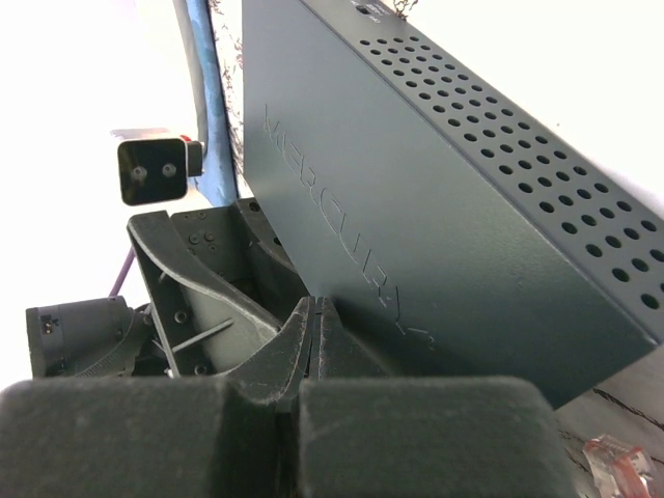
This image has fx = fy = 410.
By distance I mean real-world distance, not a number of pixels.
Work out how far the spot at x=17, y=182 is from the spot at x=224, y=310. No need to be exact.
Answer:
52 centimetres
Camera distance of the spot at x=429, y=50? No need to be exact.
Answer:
10 centimetres
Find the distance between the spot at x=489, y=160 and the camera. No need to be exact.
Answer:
7 centimetres
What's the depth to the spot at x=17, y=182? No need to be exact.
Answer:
53 centimetres
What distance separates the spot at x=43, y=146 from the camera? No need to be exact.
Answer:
53 centimetres
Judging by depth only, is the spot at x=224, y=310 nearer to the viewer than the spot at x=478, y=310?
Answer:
no
